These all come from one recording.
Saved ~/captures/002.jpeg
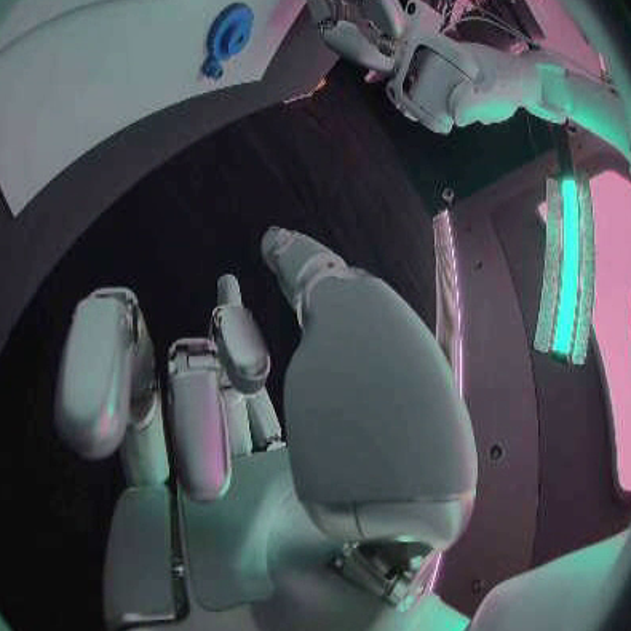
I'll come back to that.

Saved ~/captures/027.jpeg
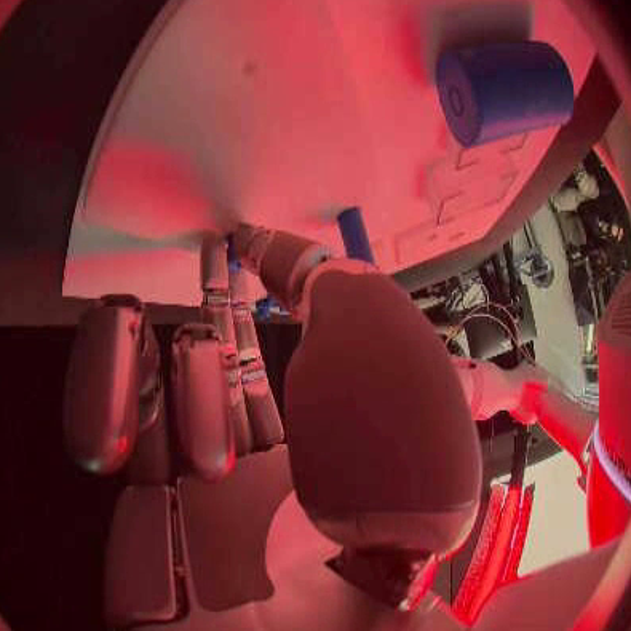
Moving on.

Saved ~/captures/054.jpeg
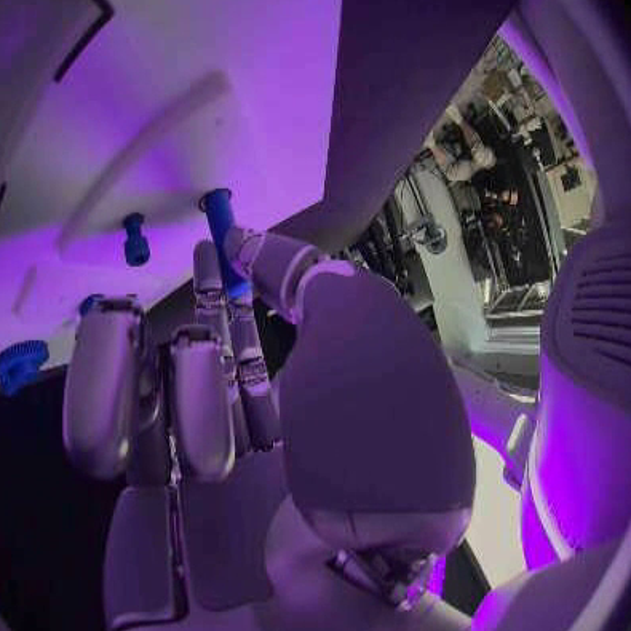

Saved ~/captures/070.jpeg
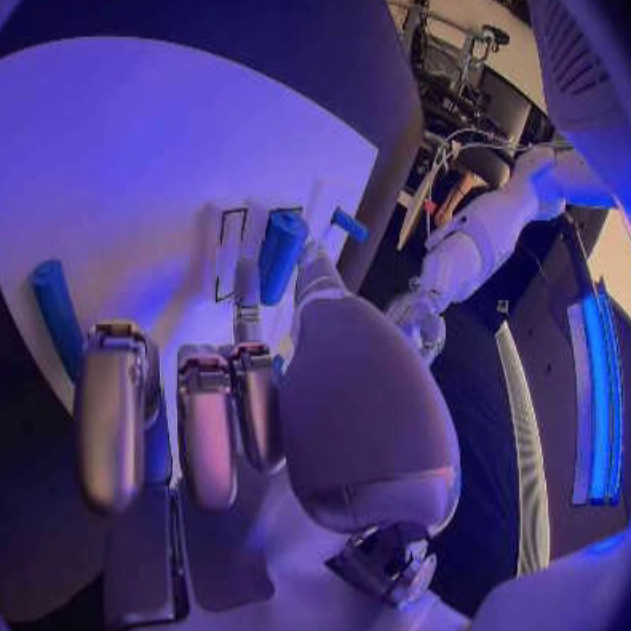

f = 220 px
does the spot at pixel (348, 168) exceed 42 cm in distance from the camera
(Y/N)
N.
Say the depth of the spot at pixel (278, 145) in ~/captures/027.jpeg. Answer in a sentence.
The distance between the lens and the spot at pixel (278, 145) in ~/captures/027.jpeg is 8.5 cm.
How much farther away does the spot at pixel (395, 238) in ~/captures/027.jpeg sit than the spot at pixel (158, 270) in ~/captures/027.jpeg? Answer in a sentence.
Seen from the camera, the spot at pixel (395, 238) in ~/captures/027.jpeg lies further off than the spot at pixel (158, 270) in ~/captures/027.jpeg by about 8.8 cm.
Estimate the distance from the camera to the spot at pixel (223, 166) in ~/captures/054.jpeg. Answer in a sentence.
By my estimate, the spot at pixel (223, 166) in ~/captures/054.jpeg is 10.1 cm from the camera.
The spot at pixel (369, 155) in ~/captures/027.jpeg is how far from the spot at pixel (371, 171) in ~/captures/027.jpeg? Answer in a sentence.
Measured point to point, the spot at pixel (371, 171) in ~/captures/027.jpeg and the spot at pixel (369, 155) in ~/captures/027.jpeg are 1.3 cm apart.
